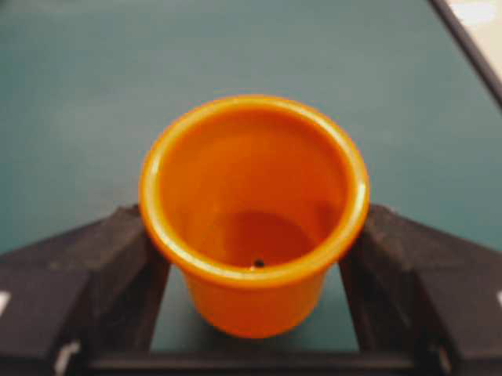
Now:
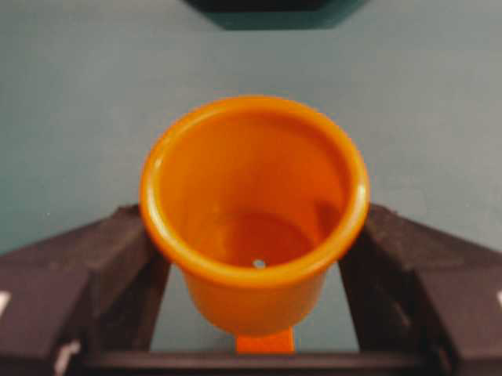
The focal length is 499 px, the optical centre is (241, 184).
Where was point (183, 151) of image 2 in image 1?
moved
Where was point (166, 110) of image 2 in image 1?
out of view
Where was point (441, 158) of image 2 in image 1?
hidden
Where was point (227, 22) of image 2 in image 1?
out of view
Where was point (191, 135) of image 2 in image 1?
moved
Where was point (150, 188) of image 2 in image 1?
moved
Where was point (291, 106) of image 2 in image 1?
moved
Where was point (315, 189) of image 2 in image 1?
moved
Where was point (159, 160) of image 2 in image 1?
moved
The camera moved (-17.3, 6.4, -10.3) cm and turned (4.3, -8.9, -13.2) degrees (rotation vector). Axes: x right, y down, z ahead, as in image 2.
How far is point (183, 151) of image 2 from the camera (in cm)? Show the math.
In image 1: it moved, so can't triangulate
Depth ~ 13.5 cm
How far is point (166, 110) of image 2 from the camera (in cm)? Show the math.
In image 1: out of view, so can't triangulate
Depth ~ 31.7 cm
